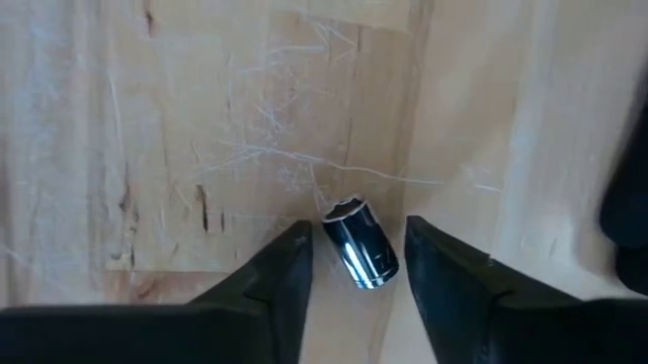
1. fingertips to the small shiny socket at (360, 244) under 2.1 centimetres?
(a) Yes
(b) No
a
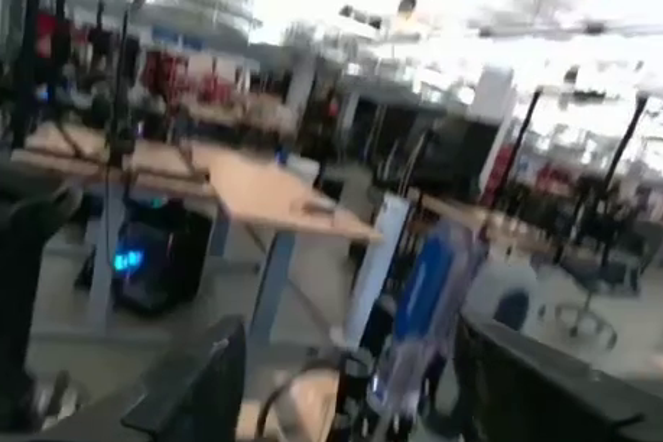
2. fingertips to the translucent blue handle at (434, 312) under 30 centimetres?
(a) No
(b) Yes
b
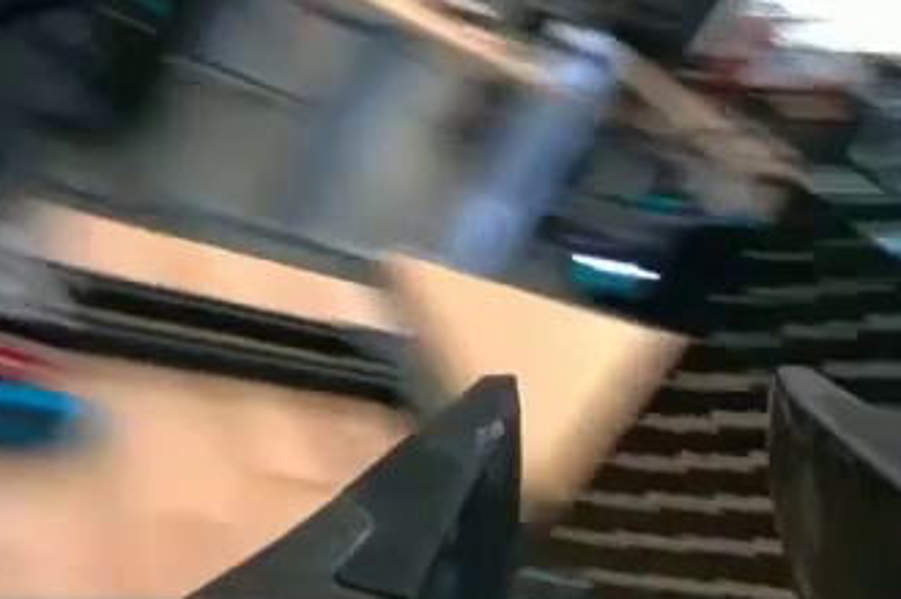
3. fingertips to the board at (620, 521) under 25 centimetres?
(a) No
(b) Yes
a
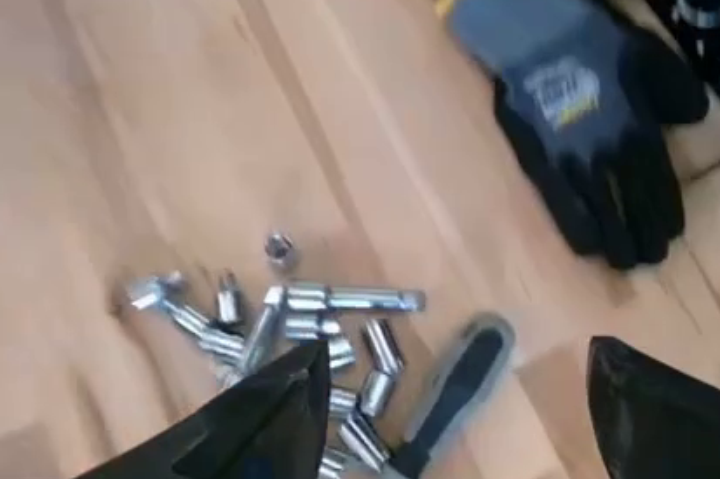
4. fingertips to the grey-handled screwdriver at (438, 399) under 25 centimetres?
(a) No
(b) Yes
b
